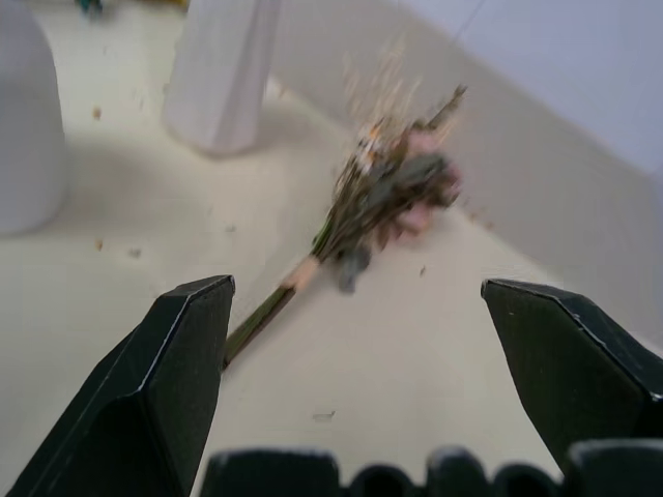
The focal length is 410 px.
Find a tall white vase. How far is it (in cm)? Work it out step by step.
Pixel: (220, 75)
Edges: (175, 63), (265, 81)
Apparent size = √((265 − 175)² + (81 − 63)²) = 92 px
True size ≈ 6.4 cm
Depth = focal length × true size / apparent size = 410 × 6.4 / 92 = 28.5 cm
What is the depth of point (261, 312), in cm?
26.1
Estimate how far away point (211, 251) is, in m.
0.281
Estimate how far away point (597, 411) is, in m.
0.065
